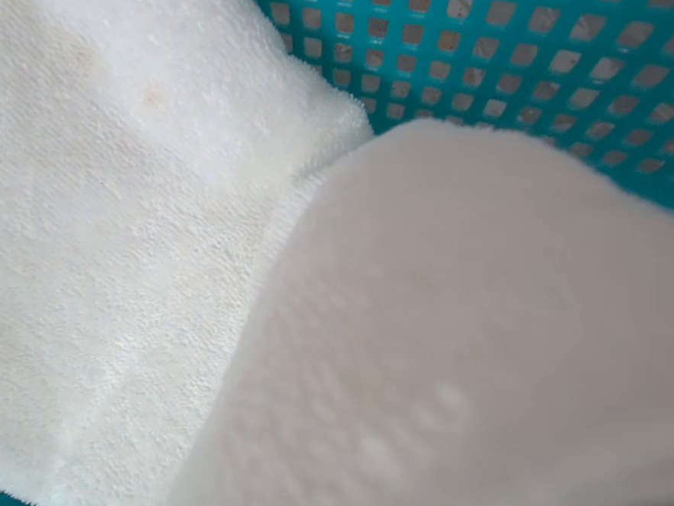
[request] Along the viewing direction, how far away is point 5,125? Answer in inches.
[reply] 5.6
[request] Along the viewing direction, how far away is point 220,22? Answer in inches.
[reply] 5.7
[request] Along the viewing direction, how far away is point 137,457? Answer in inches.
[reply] 5.9
